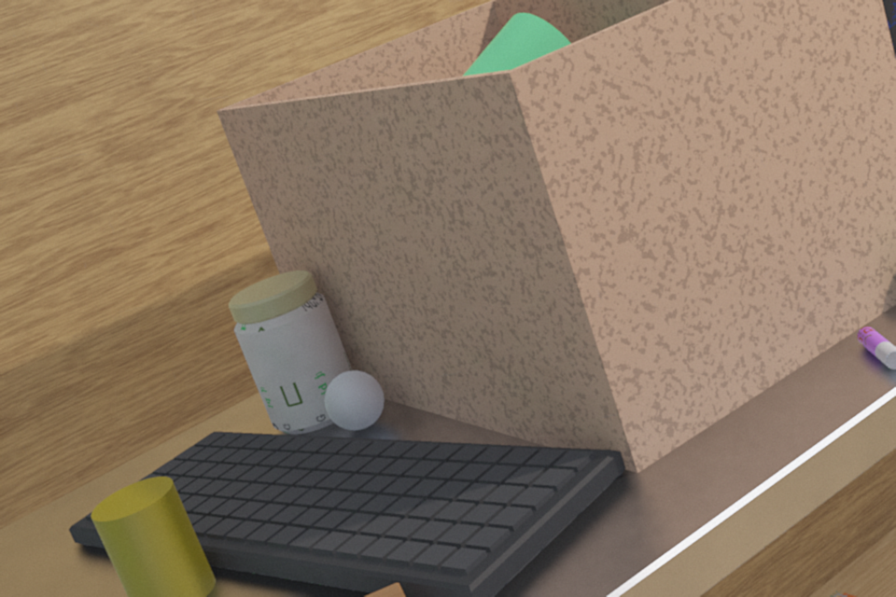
### What's the as-the-crow-flies distance from the battery at (877, 346) to the cylinder at (153, 541)?
40.4 centimeters

### What's the as-the-crow-flies distance from the keyboard at (379, 507) to the spot at pixel (129, 215)?
57.9 centimeters

### What's the as-the-crow-flies distance from the ball at (354, 400) to the spot at pixel (735, 281)?
27.4 centimeters

### What's the as-the-crow-flies distance from the spot at pixel (169, 384) to the spot at pixel (733, 391)?
65.9 centimeters

### What's the as-the-crow-flies distance from the spot at pixel (553, 297) to the spot at pixel (498, 408)?
12.6 centimeters

### Which of the cylinder at (153, 541) and the ball at (354, 400) is at the greater distance from the camera?
the ball

### Camera distance of the spot at pixel (609, 209)?
65.9 centimeters

### Work out whether the spot at pixel (129, 215) or the keyboard at (379, 507) is the more distant one.
the spot at pixel (129, 215)

